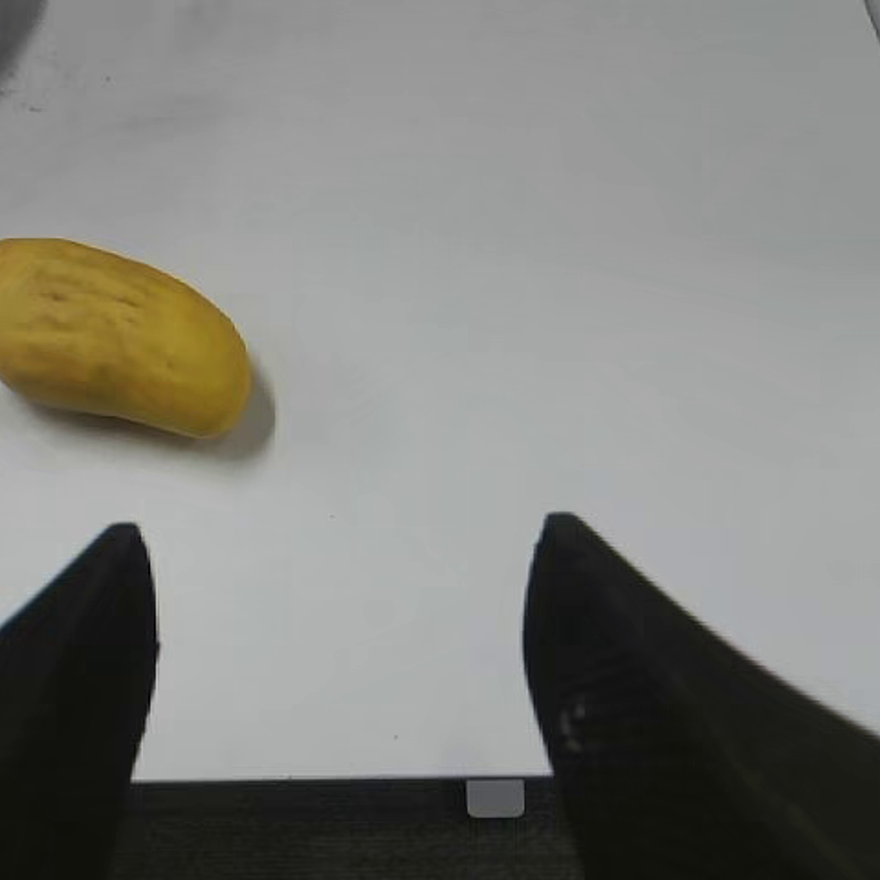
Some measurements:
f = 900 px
From the viewpoint of this photo, the orange-yellow mango is 0.308 metres away.
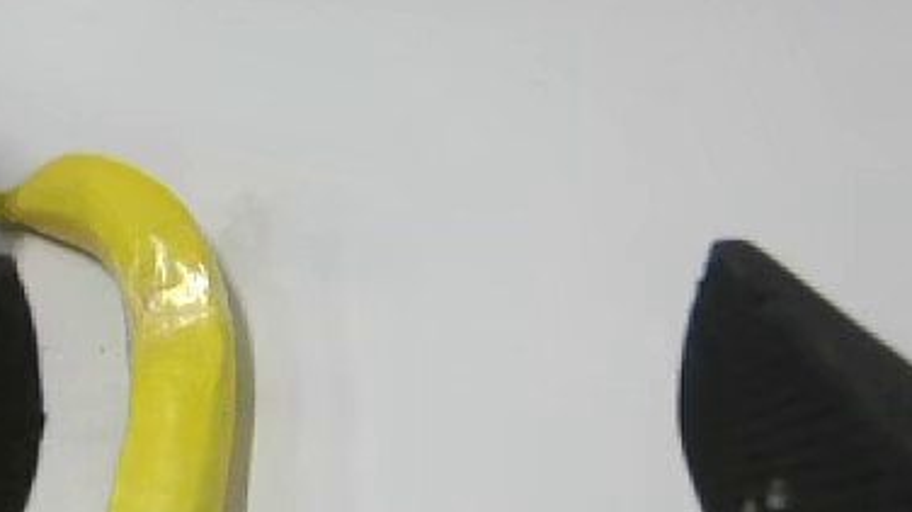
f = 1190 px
From the viewpoint of this photo, the banana seen at (x=161, y=377) is 0.357 metres away.
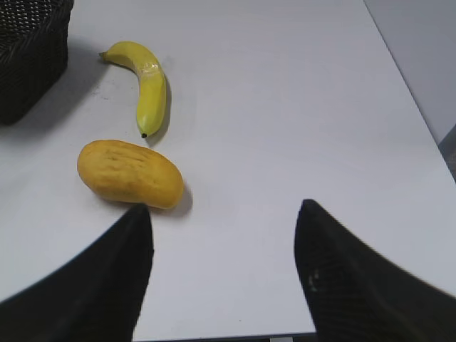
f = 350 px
From the viewpoint of this photo, the mango is 0.331 metres away.
